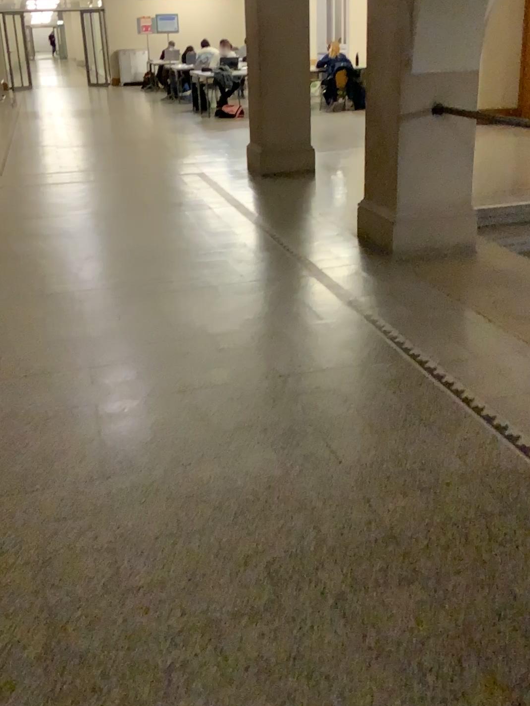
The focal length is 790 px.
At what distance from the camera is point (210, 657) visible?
1.95 meters

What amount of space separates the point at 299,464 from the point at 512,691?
3.65 ft

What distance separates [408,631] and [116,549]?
0.88m

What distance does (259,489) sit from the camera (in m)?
2.64

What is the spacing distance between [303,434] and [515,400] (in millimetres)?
872

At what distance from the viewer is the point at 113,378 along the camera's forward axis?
3.48 metres

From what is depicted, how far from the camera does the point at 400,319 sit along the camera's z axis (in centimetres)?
402

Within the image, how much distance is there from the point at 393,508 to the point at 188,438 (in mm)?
851

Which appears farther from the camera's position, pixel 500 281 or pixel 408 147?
pixel 408 147

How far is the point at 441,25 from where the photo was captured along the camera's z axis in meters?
4.62

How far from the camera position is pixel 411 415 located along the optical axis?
3071 mm

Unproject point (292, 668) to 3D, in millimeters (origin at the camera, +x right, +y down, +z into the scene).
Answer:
(65, 746, 1914)

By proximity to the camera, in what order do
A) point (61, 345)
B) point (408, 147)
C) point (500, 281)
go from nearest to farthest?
point (61, 345) → point (500, 281) → point (408, 147)

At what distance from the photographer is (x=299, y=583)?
7.19 ft

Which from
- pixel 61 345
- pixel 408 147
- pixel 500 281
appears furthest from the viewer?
pixel 408 147

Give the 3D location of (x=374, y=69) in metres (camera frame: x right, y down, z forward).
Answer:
(0.68, -1.77, 4.82)

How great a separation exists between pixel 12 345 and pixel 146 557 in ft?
6.19

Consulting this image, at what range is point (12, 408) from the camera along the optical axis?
3.25 metres

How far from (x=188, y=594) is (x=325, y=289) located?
259 centimetres

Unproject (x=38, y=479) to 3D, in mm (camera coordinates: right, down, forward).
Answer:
(-778, 433, 2750)

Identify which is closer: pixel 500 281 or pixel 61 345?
pixel 61 345

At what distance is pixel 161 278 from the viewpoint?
4738mm
